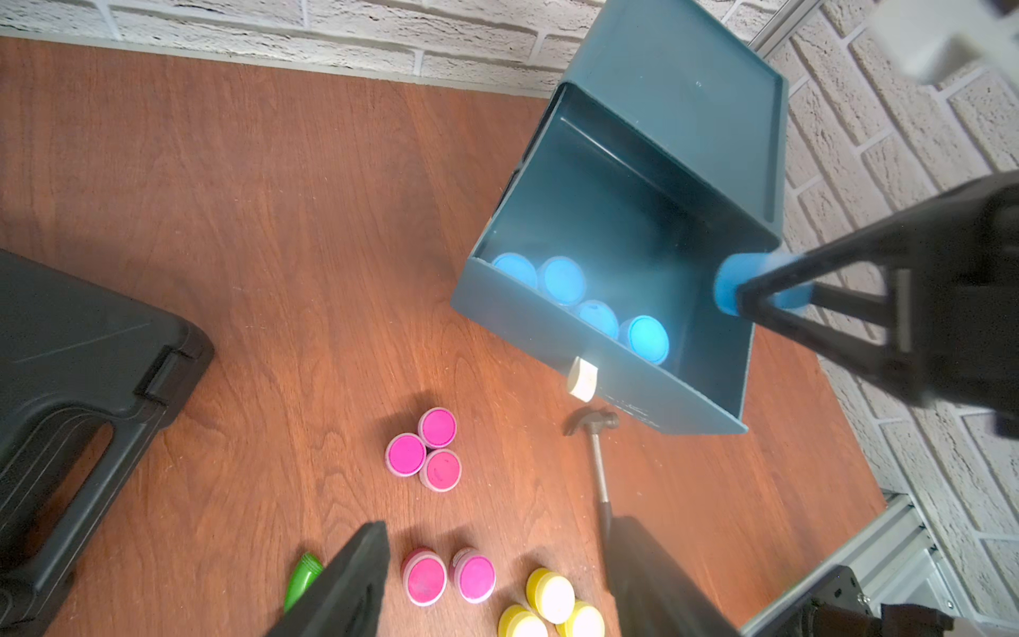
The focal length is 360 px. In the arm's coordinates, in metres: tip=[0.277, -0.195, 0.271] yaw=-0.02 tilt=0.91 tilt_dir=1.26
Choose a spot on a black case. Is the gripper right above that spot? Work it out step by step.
Black case: at (101, 359)
Where the gripper would land: (402, 497)
Error right in the picture ≈ -0.205 m
Error up in the picture ≈ 0.081 m
Picture right, in the arm's axes = (cos(yaw), sin(yaw)) = (cos(-0.02), sin(-0.02)) = (1.000, -0.020)
Picture up, in the arm's axes = (-sin(yaw), cos(yaw)) = (0.020, 1.000)
Move = error right * picture right + error up * picture up = -0.205 * (1.000, -0.020) + 0.081 * (0.020, 1.000) = (-0.203, 0.085) m
Goal = tip + move = (0.277, -0.195) + (-0.203, 0.085) = (0.074, -0.110) m
Length of the move = sqrt((-0.203)^2 + 0.085^2) = 0.220 m
Lined up (within 0.02 m)? 0.220 >= 0.02, so no
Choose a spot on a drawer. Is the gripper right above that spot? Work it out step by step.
Drawer: at (659, 56)
Where the gripper would land: (402, 497)
Error right in the picture ≈ 0.138 m
Error up in the picture ≈ 0.290 m
Picture right, in the arm's axes = (cos(yaw), sin(yaw)) = (cos(-0.02), sin(-0.02)) = (1.000, -0.020)
Picture up, in the arm's axes = (-sin(yaw), cos(yaw)) = (0.020, 1.000)
Move = error right * picture right + error up * picture up = 0.138 * (1.000, -0.020) + 0.290 * (0.020, 1.000) = (0.144, 0.287) m
Goal = tip + move = (0.277, -0.195) + (0.144, 0.287) = (0.421, 0.092) m
Length of the move = sqrt(0.144^2 + 0.287^2) = 0.321 m
Lined up (within 0.02 m)? 0.321 >= 0.02, so no
